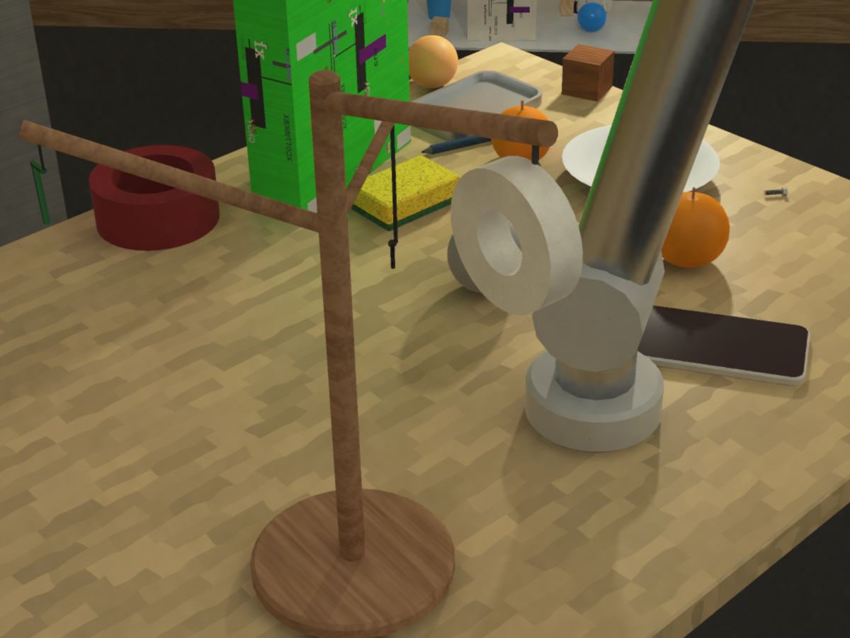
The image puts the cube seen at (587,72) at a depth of 1.553 m.
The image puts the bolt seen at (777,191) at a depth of 1.386 m.
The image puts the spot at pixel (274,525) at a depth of 0.995 m.
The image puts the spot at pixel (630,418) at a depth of 1.060 m.
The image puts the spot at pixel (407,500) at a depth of 1.015 m.
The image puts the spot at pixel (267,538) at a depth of 0.985 m.
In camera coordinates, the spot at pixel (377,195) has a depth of 1.347 m.
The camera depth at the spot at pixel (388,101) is 0.732 m.
